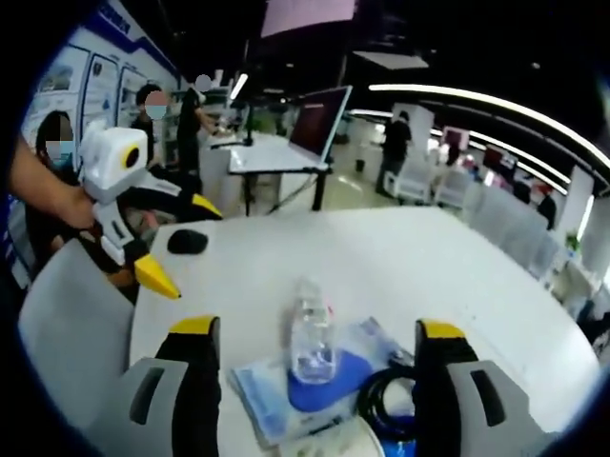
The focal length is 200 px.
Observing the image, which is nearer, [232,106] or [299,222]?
[299,222]

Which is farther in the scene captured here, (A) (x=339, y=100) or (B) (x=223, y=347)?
(A) (x=339, y=100)

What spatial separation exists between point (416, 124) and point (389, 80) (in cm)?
130.1

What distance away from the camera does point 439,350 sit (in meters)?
0.061

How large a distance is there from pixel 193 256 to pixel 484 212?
4.240ft

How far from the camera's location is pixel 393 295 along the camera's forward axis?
13.72 inches

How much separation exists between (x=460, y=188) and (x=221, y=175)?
289.5 cm

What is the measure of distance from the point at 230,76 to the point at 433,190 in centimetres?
445.0

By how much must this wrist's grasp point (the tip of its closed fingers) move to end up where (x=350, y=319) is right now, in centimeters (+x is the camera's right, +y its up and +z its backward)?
(4.6, -8.2, -16.5)

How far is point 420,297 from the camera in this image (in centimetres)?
34.8

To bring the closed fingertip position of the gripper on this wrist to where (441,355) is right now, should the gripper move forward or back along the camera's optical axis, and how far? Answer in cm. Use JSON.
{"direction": "back", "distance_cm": 7.0}

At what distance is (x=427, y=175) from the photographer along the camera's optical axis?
2221 millimetres

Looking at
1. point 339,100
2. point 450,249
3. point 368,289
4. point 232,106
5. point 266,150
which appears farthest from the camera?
point 232,106

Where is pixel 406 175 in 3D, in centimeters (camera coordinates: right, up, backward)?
(113.1, 68.9, -222.8)

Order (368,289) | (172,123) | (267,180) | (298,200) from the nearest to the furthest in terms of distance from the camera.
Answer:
(368,289), (298,200), (267,180), (172,123)

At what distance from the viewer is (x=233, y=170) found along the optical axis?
1.475 ft

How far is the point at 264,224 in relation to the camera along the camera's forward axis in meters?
0.514

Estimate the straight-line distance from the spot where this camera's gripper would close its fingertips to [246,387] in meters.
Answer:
0.143

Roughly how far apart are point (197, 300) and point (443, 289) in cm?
48.6

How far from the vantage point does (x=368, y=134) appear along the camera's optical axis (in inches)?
175.71

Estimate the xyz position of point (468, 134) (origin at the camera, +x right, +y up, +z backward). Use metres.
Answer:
(2.384, 1.503, -2.169)

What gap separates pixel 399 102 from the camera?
4.130 meters

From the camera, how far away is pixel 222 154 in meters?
1.473

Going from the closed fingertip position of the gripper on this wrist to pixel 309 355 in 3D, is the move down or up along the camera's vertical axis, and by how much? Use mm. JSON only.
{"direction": "down", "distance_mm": 87}

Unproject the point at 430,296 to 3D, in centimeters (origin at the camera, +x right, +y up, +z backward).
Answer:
(23.9, -13.3, -35.1)

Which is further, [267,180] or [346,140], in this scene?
[346,140]

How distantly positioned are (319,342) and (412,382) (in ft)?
0.490
